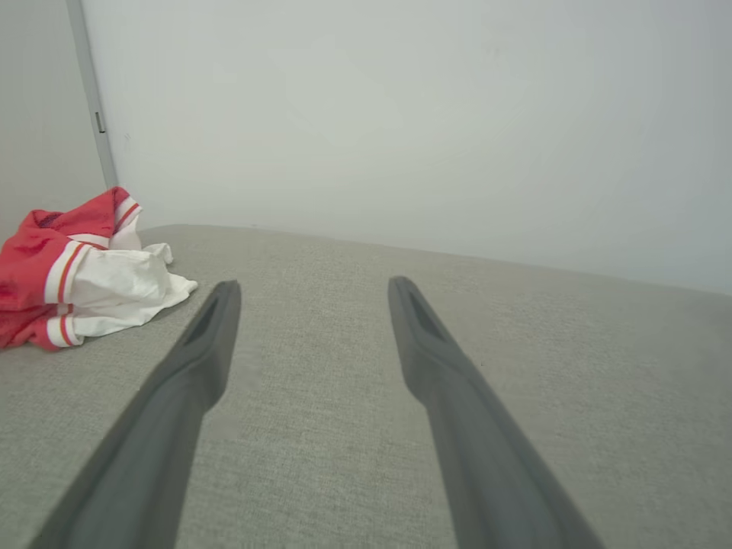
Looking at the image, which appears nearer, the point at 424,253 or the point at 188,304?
the point at 188,304

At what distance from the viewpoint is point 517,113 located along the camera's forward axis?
57.3 centimetres

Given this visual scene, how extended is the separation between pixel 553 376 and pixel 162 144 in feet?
2.325

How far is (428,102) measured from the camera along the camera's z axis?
578 mm

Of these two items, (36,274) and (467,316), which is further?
(467,316)

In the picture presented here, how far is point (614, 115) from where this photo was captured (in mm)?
560

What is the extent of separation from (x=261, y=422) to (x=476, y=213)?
52.5cm

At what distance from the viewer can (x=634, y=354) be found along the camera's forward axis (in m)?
0.338

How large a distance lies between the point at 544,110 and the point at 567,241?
0.728 ft

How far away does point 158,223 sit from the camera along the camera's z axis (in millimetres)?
733

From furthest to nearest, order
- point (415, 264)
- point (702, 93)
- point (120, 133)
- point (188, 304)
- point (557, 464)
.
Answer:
1. point (120, 133)
2. point (702, 93)
3. point (415, 264)
4. point (188, 304)
5. point (557, 464)

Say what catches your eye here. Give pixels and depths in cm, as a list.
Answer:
- garment [56, 279]: 25.7 cm

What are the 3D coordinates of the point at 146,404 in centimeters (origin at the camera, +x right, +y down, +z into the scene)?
(-4.0, 2.4, 6.4)

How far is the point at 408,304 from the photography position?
3.77 inches

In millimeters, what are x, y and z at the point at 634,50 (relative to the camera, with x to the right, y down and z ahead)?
(370, -309, 520)

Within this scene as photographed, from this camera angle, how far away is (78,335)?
275mm

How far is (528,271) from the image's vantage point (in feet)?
1.556

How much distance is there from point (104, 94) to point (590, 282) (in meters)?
0.827
